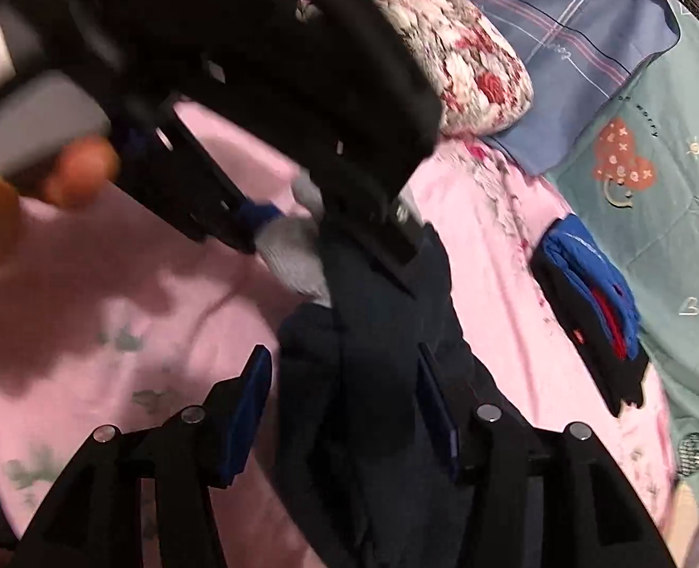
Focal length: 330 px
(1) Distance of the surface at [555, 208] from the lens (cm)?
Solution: 52.5
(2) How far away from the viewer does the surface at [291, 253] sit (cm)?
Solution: 12.3
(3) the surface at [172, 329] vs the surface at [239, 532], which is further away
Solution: surface at [172, 329]
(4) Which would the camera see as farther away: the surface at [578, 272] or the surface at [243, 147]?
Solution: surface at [578, 272]
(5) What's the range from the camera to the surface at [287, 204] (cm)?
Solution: 20.8
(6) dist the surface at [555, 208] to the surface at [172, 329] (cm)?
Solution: 64.6
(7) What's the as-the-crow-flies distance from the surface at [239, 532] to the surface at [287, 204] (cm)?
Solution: 18.7
